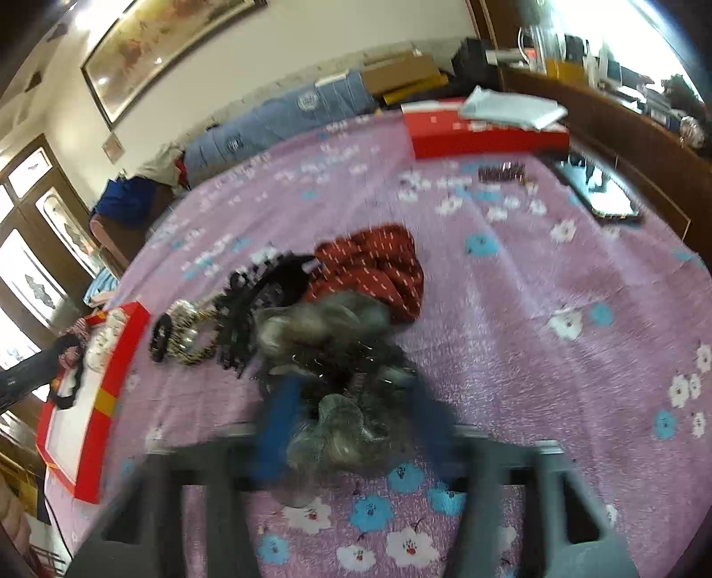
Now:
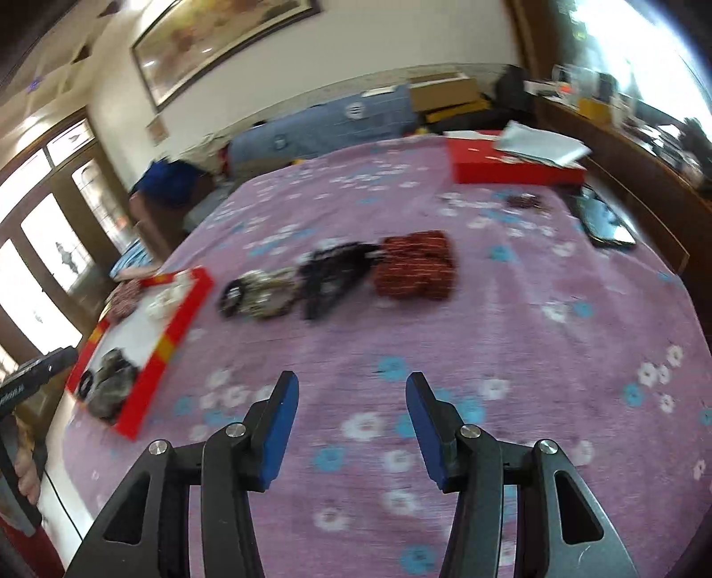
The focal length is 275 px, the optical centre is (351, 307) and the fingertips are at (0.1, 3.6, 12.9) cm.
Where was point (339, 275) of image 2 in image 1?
[266, 303]
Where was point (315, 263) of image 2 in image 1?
[233, 291]
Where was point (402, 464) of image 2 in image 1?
[362, 563]
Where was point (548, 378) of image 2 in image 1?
[563, 428]
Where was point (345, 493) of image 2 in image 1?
out of view
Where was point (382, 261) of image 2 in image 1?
[320, 276]
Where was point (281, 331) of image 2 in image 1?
[209, 379]
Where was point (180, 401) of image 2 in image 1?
[124, 464]
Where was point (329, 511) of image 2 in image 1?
out of view
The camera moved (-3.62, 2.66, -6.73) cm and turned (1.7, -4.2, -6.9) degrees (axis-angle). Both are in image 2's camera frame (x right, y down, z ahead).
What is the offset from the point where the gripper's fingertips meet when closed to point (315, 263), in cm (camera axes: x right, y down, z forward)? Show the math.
In image 1: (233, 291)
Lens distortion: too large to triangulate
Depth ≈ 26.5 cm
Right of the camera = (x − centre x) × depth ÷ focal length = (315 − 351) × 26.5 ÷ 275 = -3.5 cm
Down from the camera = (y − centre y) × depth ÷ focal length = (263 − 307) × 26.5 ÷ 275 = -4.2 cm
From the fingertips = (right, down, depth) − fingertips = (-3.5, -4.2, 26.5) − (0.1, 3.6, 12.9) = (-3.6, -7.8, 13.6) cm
Between the fingers? no
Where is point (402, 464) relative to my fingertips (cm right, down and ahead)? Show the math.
In image 1: (362, 563)
Lens distortion: too large to triangulate
Depth ≈ 15.4 cm
Right of the camera ≈ 3.3 cm
Down from the camera ≈ 10.2 cm
From the fingertips = (right, down, depth) − fingertips = (3.3, 10.2, 15.4) − (0.1, 3.6, 12.9) = (3.2, 6.6, 2.5) cm
Between the fingers? no
